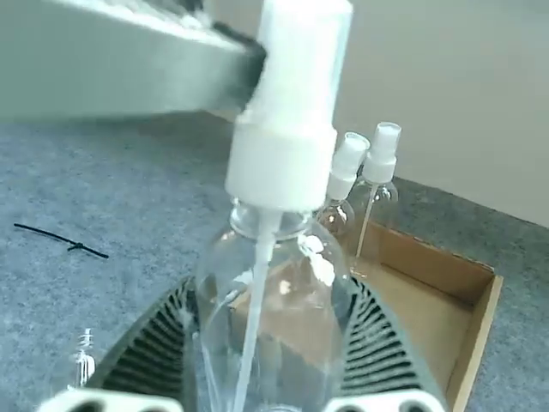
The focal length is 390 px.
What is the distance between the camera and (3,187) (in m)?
0.420

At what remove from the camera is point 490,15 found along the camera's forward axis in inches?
14.35

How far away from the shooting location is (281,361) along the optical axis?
9.9 centimetres

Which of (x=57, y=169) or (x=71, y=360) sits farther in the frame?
(x=57, y=169)

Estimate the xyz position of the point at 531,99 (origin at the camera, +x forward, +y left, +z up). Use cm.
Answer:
(37.9, -24.1, 10.5)

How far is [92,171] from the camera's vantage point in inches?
18.00

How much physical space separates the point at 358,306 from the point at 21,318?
289 mm

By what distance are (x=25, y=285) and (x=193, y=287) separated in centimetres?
28.1

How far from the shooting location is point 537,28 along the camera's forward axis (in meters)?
0.349

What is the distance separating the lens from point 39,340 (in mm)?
275

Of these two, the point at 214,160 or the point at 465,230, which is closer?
the point at 465,230

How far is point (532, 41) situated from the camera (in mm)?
356

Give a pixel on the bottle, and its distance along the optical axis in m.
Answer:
(274, 318), 0.096 m

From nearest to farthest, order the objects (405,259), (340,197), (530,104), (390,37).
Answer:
(340,197) → (405,259) → (530,104) → (390,37)

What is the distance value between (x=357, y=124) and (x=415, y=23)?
0.426ft

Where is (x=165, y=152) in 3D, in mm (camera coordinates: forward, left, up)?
(505, 156, 70)

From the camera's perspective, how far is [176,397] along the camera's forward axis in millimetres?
79

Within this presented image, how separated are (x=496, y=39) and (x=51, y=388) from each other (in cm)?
46.5
